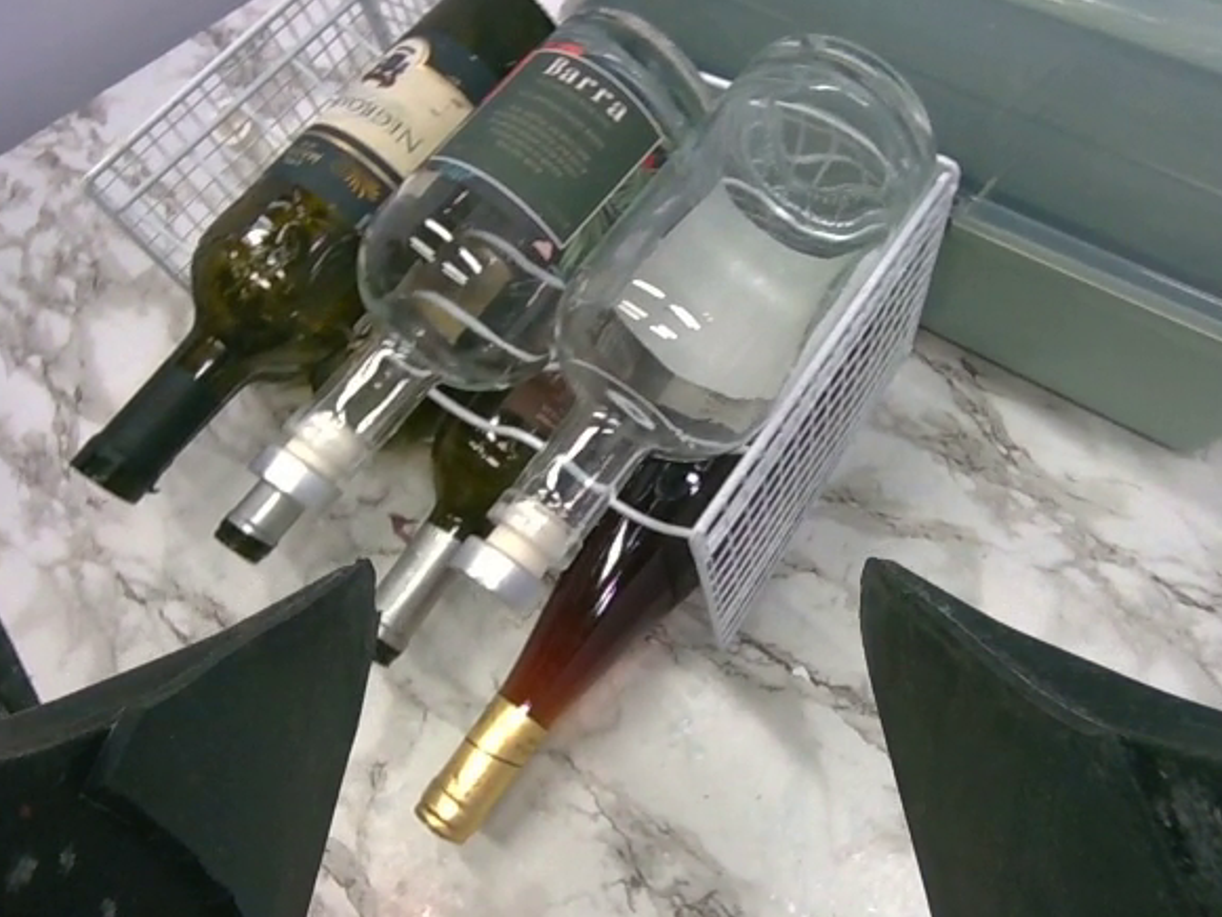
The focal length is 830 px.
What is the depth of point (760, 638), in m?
0.415
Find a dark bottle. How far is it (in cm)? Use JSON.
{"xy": [476, 465], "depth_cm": 40.6}
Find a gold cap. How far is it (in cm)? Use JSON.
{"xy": [503, 739], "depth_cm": 36.3}
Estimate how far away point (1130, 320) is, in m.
0.362
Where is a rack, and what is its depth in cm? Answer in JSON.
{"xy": [863, 335], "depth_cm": 35.0}
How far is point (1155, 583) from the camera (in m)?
0.403
